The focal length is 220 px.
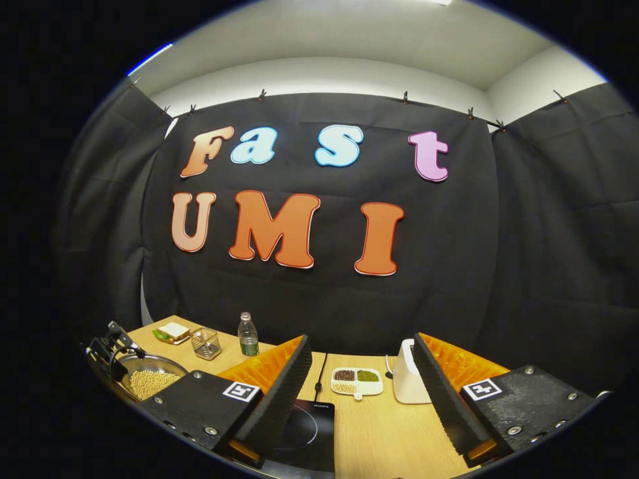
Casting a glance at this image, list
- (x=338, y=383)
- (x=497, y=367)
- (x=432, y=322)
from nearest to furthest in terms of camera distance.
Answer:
(x=497, y=367) → (x=338, y=383) → (x=432, y=322)

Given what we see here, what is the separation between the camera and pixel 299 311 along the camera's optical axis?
70.7 centimetres

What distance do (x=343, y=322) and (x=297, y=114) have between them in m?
0.951

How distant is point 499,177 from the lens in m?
0.610

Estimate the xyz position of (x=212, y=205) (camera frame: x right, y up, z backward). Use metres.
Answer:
(-0.437, 0.154, -0.774)

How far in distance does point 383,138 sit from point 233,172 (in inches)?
23.59

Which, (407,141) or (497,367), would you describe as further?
(407,141)

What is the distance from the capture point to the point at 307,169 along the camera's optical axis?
0.722 metres

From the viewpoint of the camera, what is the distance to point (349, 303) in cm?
68.1

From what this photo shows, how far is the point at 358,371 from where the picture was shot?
531mm

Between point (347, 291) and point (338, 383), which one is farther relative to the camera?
point (347, 291)

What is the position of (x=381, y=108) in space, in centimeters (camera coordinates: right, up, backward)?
(22.5, 63.1, -71.2)

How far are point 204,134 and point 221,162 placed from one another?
0.300m

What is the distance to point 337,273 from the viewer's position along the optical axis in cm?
69.2

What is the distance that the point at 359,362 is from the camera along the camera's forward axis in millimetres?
608

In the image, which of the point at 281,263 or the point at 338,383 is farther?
the point at 281,263

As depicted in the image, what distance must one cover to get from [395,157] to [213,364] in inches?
39.85

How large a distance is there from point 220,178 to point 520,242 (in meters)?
1.180

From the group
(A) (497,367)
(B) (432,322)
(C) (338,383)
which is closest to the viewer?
(A) (497,367)

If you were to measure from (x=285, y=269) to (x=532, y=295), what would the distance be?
0.863 metres

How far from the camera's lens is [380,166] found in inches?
26.84

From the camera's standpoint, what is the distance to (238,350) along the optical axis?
0.636m

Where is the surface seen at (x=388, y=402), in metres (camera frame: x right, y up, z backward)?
(0.148, -0.478, -0.373)
